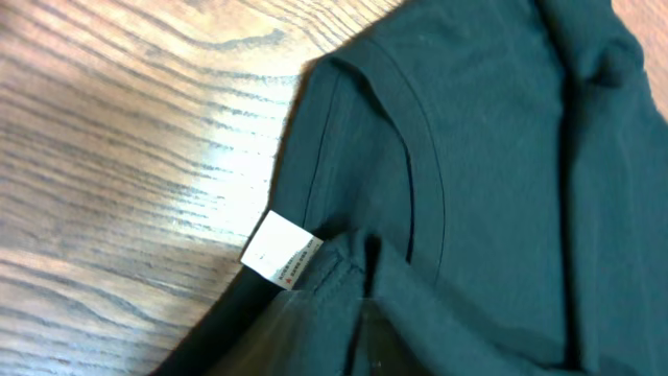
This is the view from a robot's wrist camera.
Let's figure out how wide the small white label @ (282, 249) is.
about 26 mm
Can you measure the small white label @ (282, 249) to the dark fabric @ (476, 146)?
about 125 mm
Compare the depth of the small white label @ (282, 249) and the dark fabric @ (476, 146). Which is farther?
the dark fabric
